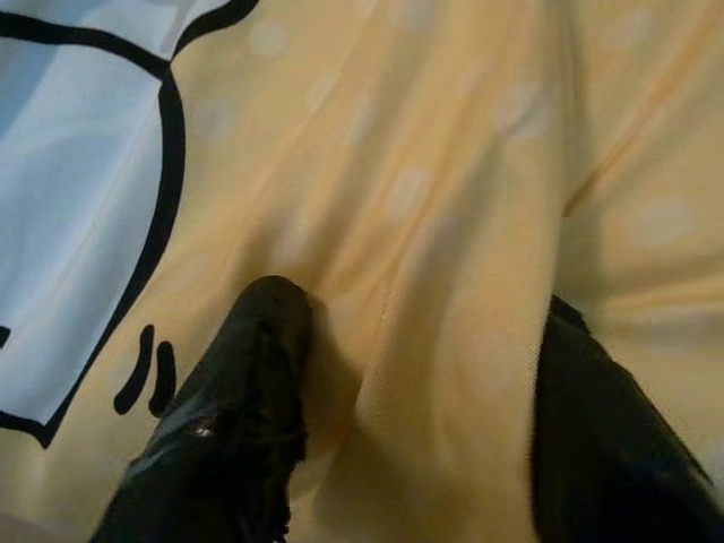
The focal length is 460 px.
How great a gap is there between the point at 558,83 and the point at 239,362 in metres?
0.08

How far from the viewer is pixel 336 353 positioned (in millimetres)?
94

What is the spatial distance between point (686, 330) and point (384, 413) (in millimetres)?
58

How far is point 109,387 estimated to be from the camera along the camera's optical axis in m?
0.11

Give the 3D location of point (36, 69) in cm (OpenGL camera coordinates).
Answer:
(-9.1, 5.5, -12.9)

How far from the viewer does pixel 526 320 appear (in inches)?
2.87

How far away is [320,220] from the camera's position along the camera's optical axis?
3.94 inches

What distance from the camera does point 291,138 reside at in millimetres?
110

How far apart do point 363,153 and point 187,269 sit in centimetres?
5.0

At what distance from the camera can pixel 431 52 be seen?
99 mm

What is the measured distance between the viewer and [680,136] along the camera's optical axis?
3.47 inches

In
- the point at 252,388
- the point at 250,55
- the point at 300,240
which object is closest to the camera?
the point at 252,388

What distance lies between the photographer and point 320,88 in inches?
4.39

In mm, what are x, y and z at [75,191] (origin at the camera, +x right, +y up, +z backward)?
(-78, 21, -125)

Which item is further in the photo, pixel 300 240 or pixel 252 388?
pixel 300 240

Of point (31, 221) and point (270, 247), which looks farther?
point (31, 221)

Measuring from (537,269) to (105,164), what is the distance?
114 millimetres

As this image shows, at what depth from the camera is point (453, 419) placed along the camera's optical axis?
0.08 m

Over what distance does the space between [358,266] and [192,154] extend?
0.183ft

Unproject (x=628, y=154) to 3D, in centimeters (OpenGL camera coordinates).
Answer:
(5.2, 2.2, -8.9)

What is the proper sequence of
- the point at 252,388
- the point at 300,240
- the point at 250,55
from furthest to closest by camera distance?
the point at 250,55 > the point at 300,240 > the point at 252,388

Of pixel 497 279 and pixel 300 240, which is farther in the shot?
pixel 300 240
